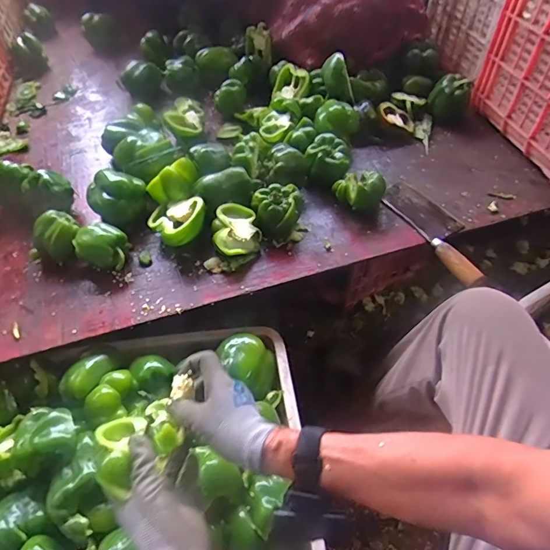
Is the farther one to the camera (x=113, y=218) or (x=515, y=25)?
(x=515, y=25)

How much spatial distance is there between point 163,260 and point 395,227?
0.415 meters

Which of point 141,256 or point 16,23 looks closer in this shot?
point 141,256

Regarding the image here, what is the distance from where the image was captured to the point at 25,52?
1.111 metres

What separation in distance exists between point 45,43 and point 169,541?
1409 mm

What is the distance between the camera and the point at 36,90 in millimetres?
1078

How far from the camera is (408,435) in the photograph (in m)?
0.397

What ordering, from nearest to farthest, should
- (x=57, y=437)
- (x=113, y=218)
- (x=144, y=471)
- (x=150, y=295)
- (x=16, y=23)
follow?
1. (x=144, y=471)
2. (x=57, y=437)
3. (x=150, y=295)
4. (x=113, y=218)
5. (x=16, y=23)

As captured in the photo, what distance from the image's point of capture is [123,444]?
1.382 feet

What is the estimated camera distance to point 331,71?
894 mm

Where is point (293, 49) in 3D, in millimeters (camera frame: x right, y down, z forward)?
(43, -532, 1013)

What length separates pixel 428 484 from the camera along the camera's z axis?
366 mm

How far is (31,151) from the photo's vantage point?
0.934m

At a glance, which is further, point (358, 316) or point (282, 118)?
point (358, 316)

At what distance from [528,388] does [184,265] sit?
52.1cm

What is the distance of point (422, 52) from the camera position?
99.2cm

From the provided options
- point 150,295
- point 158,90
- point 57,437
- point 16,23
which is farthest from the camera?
point 16,23

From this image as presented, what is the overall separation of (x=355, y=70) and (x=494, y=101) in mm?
323

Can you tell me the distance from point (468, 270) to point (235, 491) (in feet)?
1.596

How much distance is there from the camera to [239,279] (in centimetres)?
71.1

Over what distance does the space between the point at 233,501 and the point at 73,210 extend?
596mm

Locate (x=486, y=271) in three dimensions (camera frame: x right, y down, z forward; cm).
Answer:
(56.1, -0.8, 113.9)

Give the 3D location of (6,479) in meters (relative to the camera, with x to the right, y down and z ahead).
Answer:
(-0.362, 0.276, 0.581)
